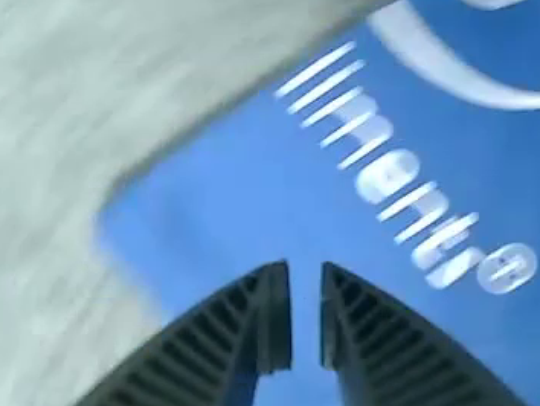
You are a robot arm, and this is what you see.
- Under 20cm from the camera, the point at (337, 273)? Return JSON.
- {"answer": true}
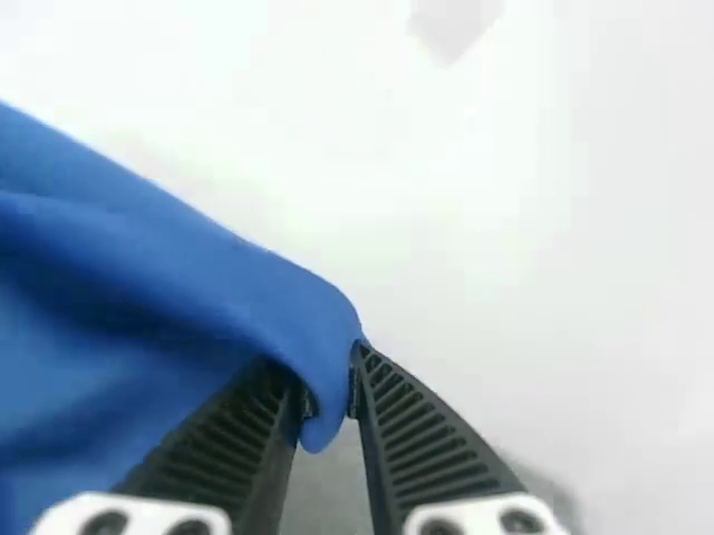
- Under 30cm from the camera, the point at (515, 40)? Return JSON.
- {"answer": false}
